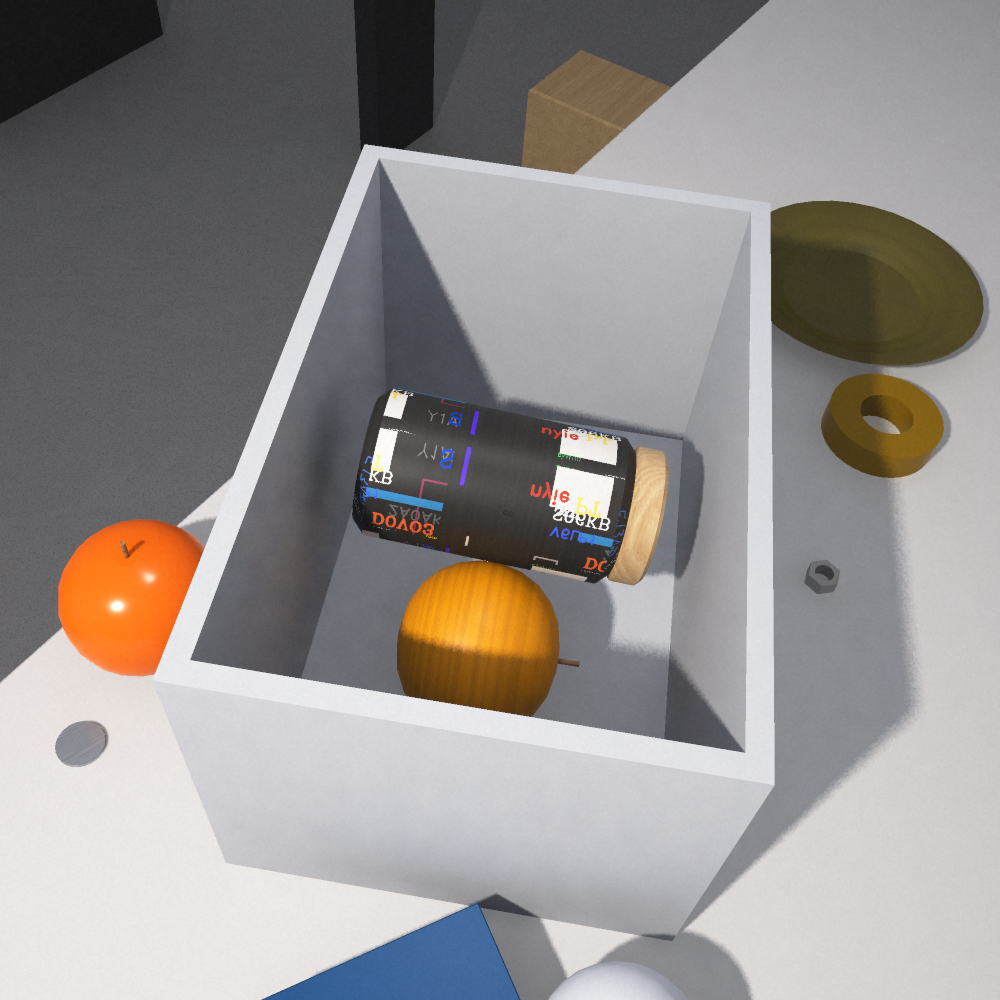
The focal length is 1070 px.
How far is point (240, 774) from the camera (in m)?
0.395
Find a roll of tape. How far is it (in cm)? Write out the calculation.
Position in the image: (872, 442)
Edges: (830, 399), (933, 451)
Size in pixels = sqrt((933 - 830)^2 + (451 - 399)^2) = 115 px
Real size: about 6.6 cm
Distance = focal length * real size / size in pixels = 1070 * 6.6 / 115 = 61.4 cm
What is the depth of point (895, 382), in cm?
66.5
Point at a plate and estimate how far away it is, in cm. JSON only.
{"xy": [869, 284], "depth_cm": 74.4}
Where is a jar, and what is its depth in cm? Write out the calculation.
Position in the image: (509, 488)
Edges: (361, 457), (661, 522)
Size in pixels = sqrt((661 - 361)^2 + (522 - 457)^2) = 307 px
Real size: about 13.4 cm
Distance = focal length * real size / size in pixels = 1070 * 13.4 / 307 = 46.7 cm
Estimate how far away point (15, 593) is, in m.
1.501
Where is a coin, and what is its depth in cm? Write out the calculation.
Position in the image: (80, 744)
Edges: (55, 744), (105, 744)
Size in pixels = 105 - 55 = 50 px
Real size: about 2.3 cm
Distance = focal length * real size / size in pixels = 1070 * 2.3 / 50 = 49.2 cm
